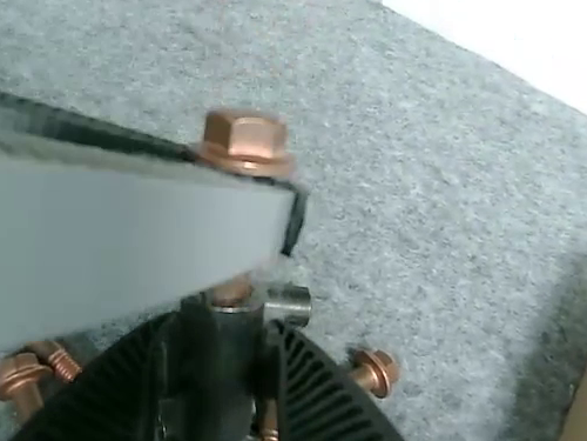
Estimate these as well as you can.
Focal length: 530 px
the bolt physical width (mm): 15
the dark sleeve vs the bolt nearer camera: bolt
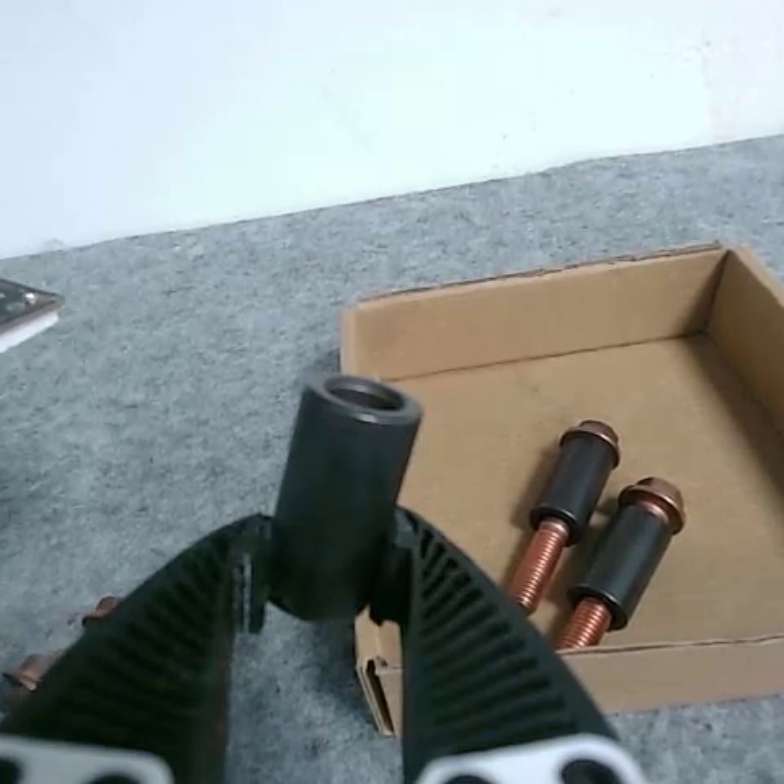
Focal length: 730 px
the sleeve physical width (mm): 19
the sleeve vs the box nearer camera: sleeve
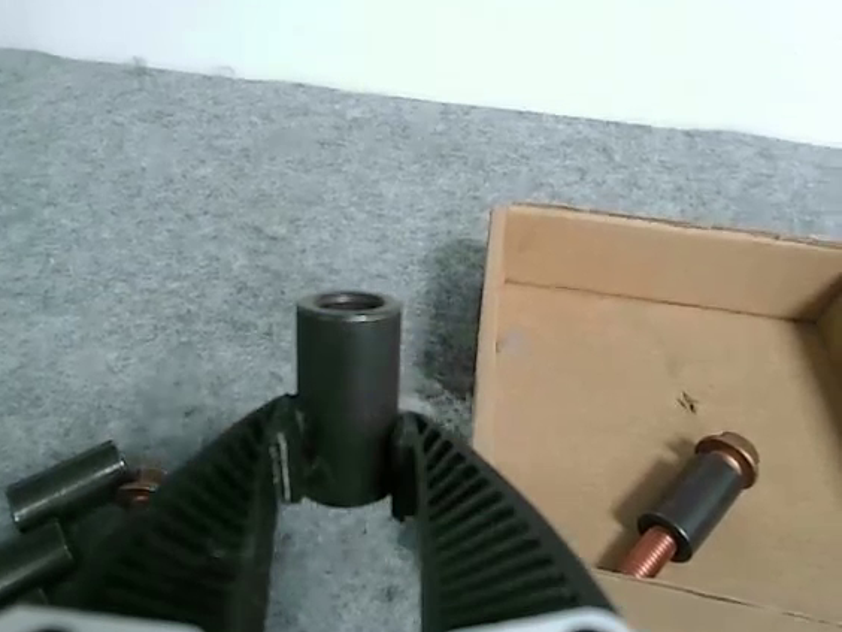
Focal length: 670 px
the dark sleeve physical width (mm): 19
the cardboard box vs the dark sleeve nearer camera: dark sleeve
